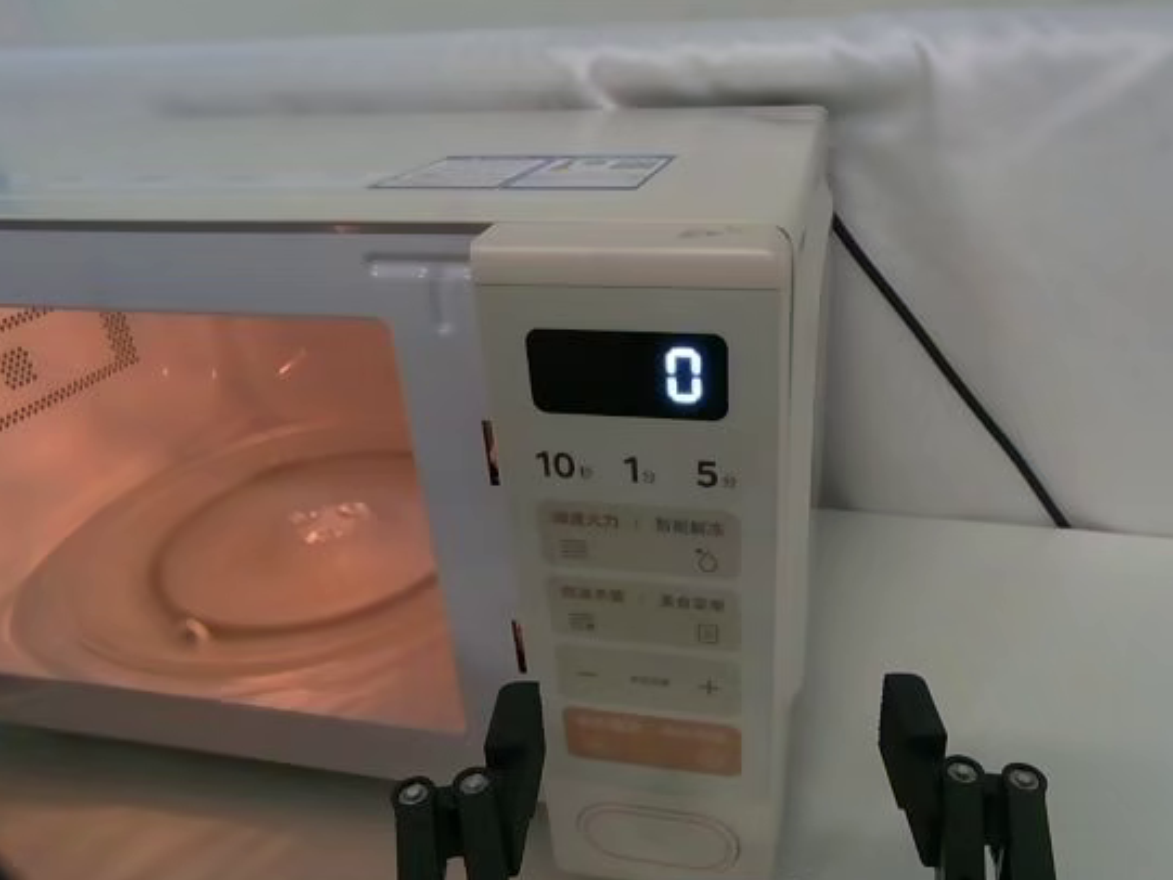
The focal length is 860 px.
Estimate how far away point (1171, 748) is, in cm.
38.1
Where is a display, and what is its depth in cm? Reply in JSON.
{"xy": [625, 371], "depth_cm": 22.0}
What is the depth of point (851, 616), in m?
0.47
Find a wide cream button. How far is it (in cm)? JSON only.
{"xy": [655, 835], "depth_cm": 29.9}
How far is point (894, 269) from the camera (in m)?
0.48
